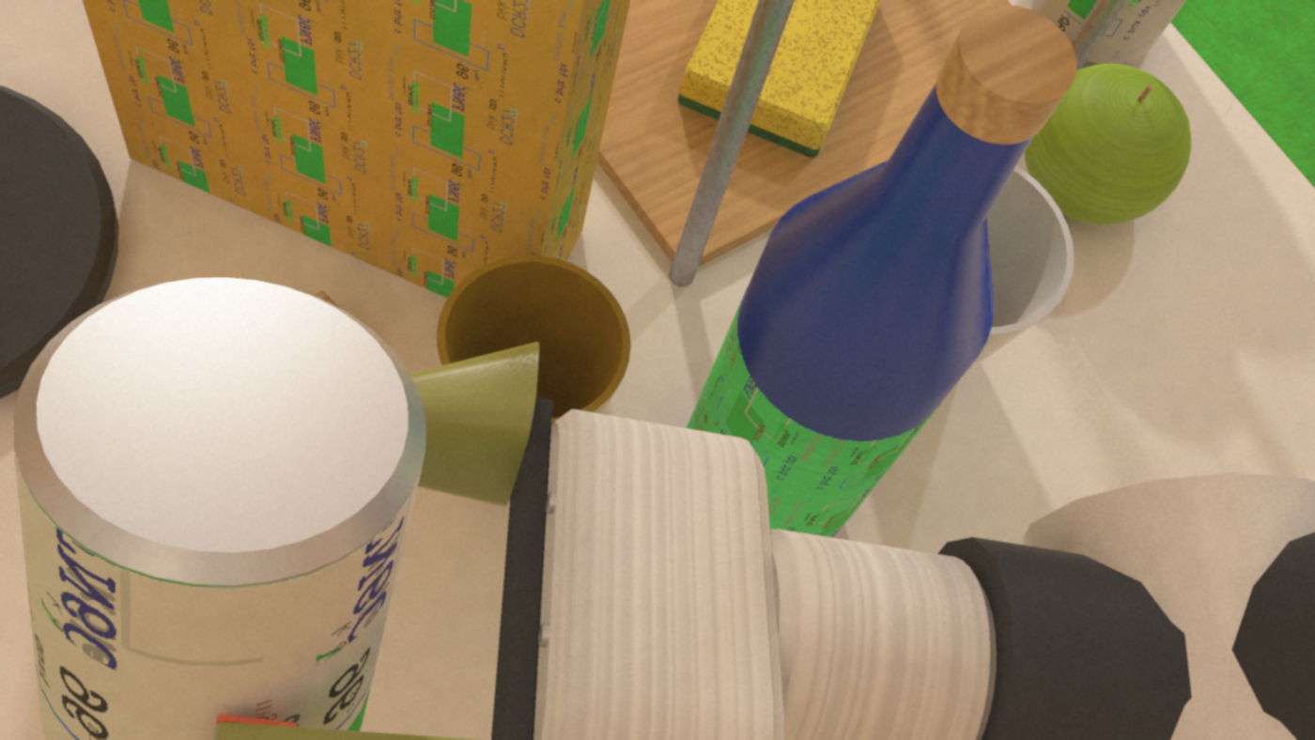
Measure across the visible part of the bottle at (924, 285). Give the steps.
True size: about 7.0 cm
Edge pixels: (810, 195), (988, 336)
Size in pixels = sqrt((988 - 810)^2 + (336 - 195)^2) = 227 px
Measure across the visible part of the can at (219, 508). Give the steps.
True size: about 8.5 cm
Edge pixels: (219, 278), (219, 713)
Size in pixels = 713 - 278 = 435 px
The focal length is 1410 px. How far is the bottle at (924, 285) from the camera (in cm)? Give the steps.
Distance from the camera = focal length * true size / size in pixels = 1410 * 7.0 / 227 = 43.5 cm
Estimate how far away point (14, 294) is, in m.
0.579
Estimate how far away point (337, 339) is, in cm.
28.0
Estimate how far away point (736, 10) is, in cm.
68.6
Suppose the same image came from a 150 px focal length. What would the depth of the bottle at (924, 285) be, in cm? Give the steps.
Distance from the camera = focal length * true size / size in pixels = 150 * 7.0 / 227 = 4.6 cm
